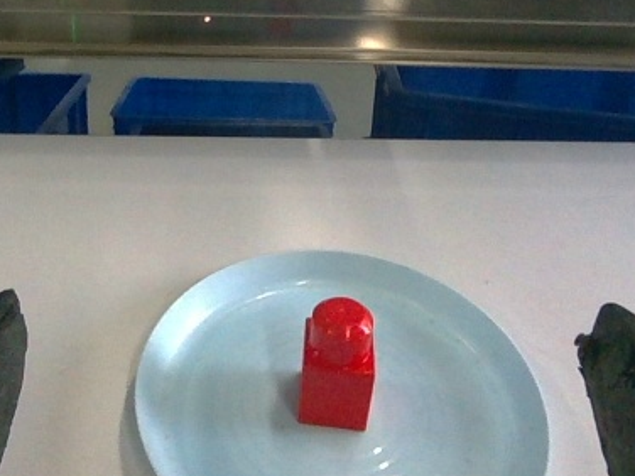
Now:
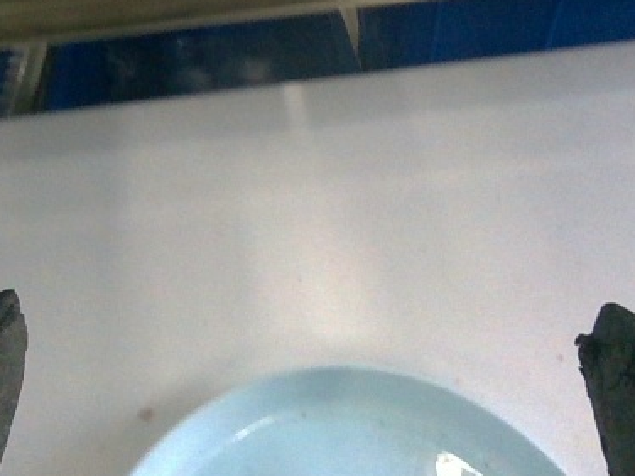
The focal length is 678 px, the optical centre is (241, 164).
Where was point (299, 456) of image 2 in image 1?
[307, 303]
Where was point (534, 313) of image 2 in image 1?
[470, 260]
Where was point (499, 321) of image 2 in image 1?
[446, 261]
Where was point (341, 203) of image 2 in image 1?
[344, 197]
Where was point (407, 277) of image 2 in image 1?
[386, 235]
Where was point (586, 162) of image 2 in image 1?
[514, 195]
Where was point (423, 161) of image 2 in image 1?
[401, 183]
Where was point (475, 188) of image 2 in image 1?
[436, 199]
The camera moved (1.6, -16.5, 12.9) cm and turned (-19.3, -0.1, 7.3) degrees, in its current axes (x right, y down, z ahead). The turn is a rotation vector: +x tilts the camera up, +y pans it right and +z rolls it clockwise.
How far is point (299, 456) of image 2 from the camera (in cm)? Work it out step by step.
Same point in image 1: (307, 303)
Lens distortion: small
Without the rotation = (307, 303) rotated by (19.3, 0.1, -7.3) degrees = (310, 63)
Shift in y = 63 - 456 = -393 px
Pixels from centre = 63 - 164 = -101 px
Depth = (focal length * move down - pixels from centre * move ahead) / shift = (678 * (-16.5) - (-101) * 12.9) / (-393) = (-11187 - (-1302.9)) / (-393) = -9884.1 / (-393) = 25.2 cm
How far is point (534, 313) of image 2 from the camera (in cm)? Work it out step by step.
Same point in image 1: (470, 260)
Lens distortion: small
Without the rotation = (470, 260) rotated by (19.3, 0.1, -7.3) degrees = (471, -1)
Shift in y = -1 - 313 = -314 px
Pixels from centre = -1 - 164 = -165 px
Depth = (focal length * move down - pixels from centre * move ahead) / shift = (678 * (-16.5) - (-165) * 12.9) / (-314) = (-11187 - (-2128.5)) / (-314) = -9058.5 / (-314) = 28.8 cm
